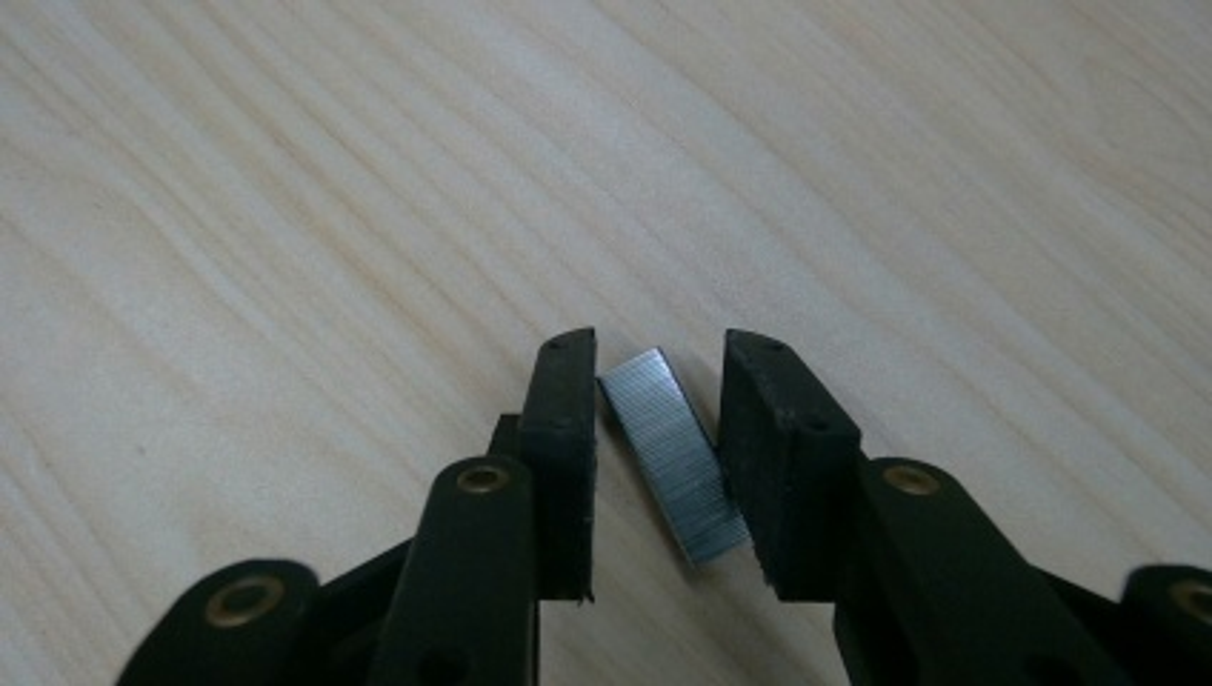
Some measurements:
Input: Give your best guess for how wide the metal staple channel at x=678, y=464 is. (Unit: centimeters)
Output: 1.0 centimeters
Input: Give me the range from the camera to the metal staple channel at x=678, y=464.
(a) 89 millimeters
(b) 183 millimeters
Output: (a) 89 millimeters
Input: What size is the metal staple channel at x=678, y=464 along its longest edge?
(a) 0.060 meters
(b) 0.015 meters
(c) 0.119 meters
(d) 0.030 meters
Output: (d) 0.030 meters
